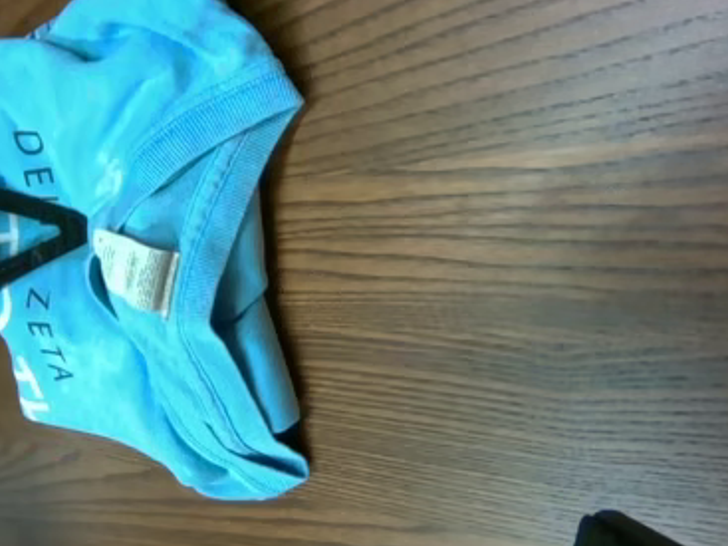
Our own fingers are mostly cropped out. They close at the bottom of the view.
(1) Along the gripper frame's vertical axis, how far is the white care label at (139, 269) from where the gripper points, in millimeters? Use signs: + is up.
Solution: -31
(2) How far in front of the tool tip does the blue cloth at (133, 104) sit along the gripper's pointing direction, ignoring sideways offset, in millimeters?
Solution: 212
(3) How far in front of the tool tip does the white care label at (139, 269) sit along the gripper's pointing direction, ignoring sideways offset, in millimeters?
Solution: 191
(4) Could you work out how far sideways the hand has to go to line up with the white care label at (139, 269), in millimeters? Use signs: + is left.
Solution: +59
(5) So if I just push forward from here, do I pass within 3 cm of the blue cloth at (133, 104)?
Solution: No
